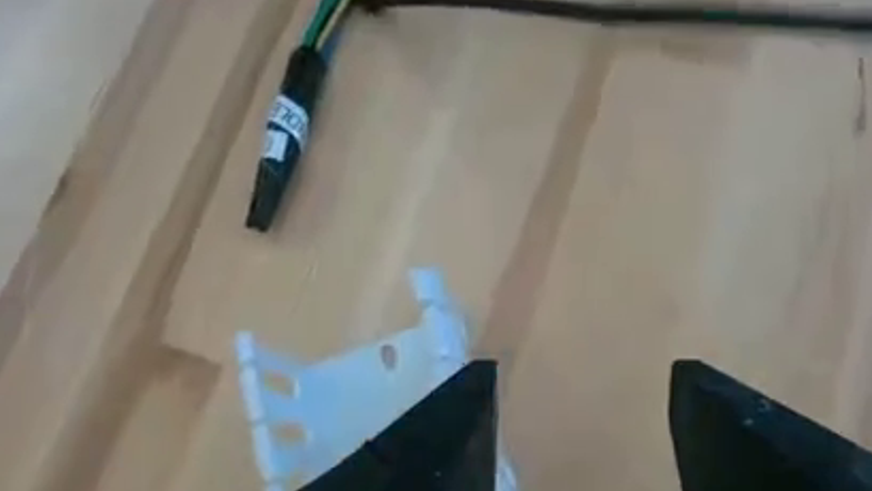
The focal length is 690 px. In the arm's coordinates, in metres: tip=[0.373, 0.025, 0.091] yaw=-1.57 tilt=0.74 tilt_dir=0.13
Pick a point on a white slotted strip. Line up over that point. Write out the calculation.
White slotted strip: at (340, 389)
Going straight down, the gripper lands at: (581, 465)
Gap right in the image ≈ -0.070 m
Gap up in the image ≈ 0.023 m
Image right, in the arm's axes = (cos(yaw), sin(yaw)) = (cos(-1.57), sin(-1.57)) = (0.001, -1.000)
Image up, in the arm's axes = (-sin(yaw), cos(yaw)) = (1.000, 0.001)
Move = gap right × image right + gap up × image up = -0.070 × (0.001, -1.000) + 0.023 × (1.000, 0.001) = (0.023, 0.070) m
New position = tip + move = (0.373, 0.025) + (0.023, 0.070) = (0.396, 0.095) m
Distance to move = √(0.023² + 0.070²) = 0.074 m
Lined up already (within 0.02 m)? 0.074 ≥ 0.02, so no
